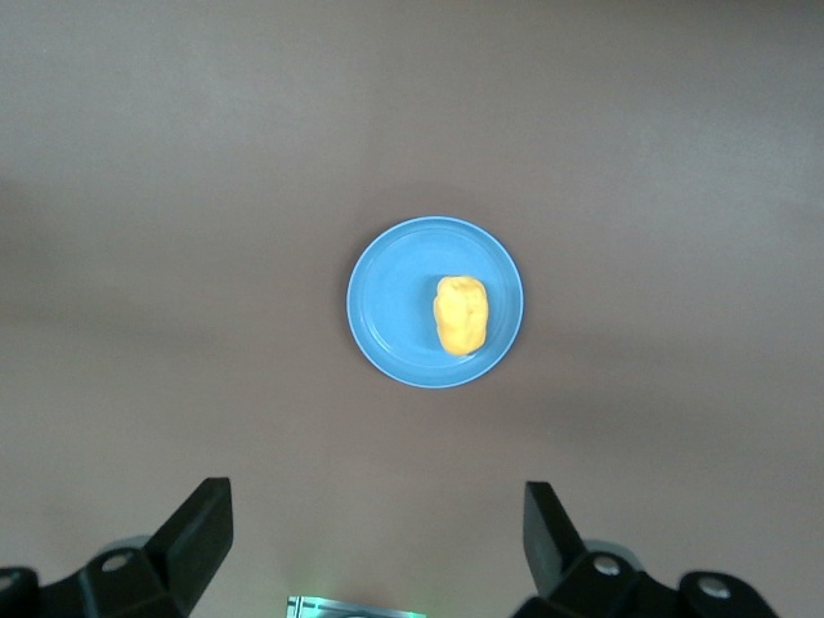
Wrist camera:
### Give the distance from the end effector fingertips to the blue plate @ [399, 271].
41.7 cm.

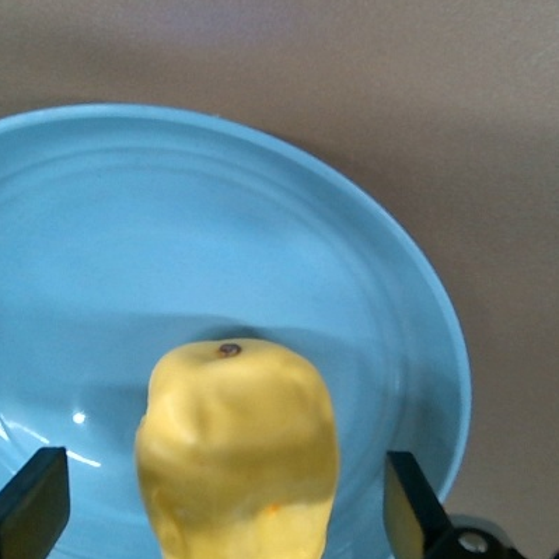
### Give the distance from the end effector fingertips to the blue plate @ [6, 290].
8.6 cm.

